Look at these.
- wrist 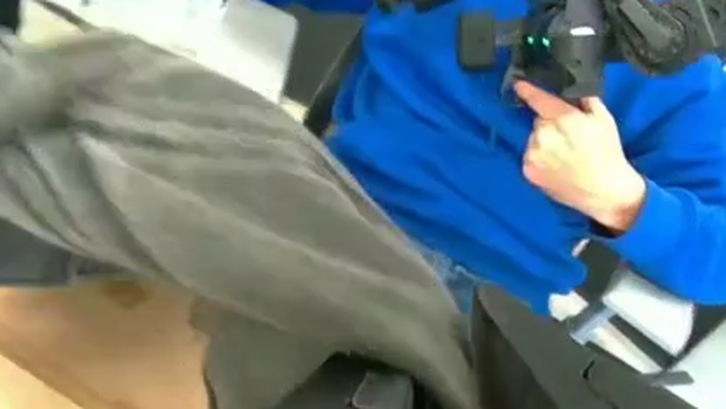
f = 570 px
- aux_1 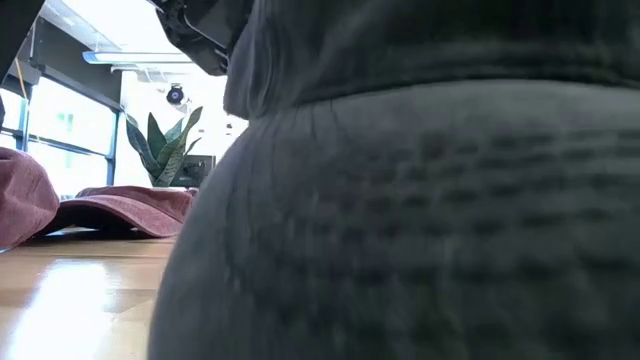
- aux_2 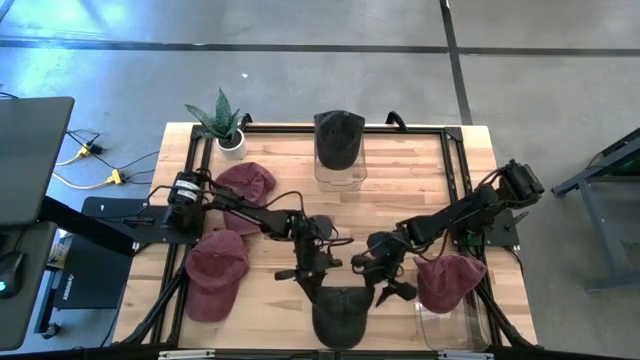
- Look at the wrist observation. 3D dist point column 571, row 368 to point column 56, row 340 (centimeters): 20.9
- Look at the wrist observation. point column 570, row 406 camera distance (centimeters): 6.1
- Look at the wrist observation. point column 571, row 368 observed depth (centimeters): 6.9
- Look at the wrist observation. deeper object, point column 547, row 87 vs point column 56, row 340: point column 547, row 87
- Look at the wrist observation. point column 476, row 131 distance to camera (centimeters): 64.4
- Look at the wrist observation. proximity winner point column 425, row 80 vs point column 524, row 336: point column 524, row 336
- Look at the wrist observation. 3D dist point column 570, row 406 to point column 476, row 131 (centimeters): 60.2
